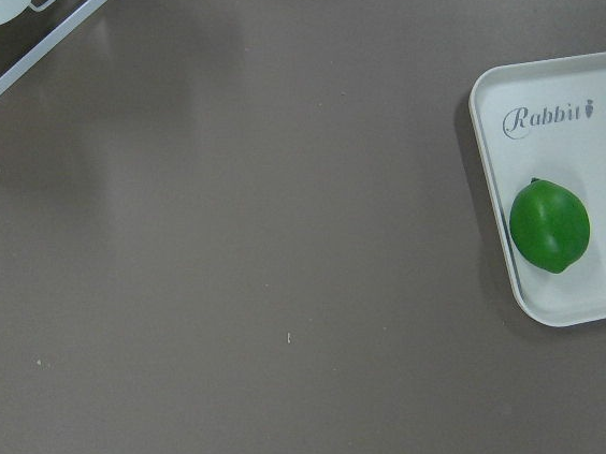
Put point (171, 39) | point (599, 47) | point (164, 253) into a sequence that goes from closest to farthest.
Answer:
point (164, 253) < point (171, 39) < point (599, 47)

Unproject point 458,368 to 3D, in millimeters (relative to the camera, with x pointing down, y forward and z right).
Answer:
(112, 399, 123)

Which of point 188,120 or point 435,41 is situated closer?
point 188,120

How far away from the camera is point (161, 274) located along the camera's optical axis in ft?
1.285

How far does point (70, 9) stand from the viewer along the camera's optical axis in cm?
41.6

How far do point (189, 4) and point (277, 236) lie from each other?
216mm

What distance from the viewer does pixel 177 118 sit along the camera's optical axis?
16.19 inches

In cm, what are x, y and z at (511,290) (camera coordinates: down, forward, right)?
(5.2, 41.1, 17.1)

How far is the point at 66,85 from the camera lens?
408 mm

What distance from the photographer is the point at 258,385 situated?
0.385 meters

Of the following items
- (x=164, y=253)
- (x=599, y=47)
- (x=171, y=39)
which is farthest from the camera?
(x=599, y=47)

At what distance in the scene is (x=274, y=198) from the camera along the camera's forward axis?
408mm

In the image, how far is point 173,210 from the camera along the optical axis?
0.400 meters

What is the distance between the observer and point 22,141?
1.308 feet

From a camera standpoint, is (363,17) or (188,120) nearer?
(188,120)

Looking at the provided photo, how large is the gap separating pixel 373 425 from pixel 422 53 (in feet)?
1.030

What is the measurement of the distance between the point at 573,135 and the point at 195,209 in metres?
0.330

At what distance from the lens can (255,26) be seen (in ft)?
1.407

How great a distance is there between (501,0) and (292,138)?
0.764ft

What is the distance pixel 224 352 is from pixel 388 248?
0.507 feet

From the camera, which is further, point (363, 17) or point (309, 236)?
point (363, 17)

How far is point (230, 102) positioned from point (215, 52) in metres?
0.047

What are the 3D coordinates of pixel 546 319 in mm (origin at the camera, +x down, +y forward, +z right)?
(75, 408, 197)
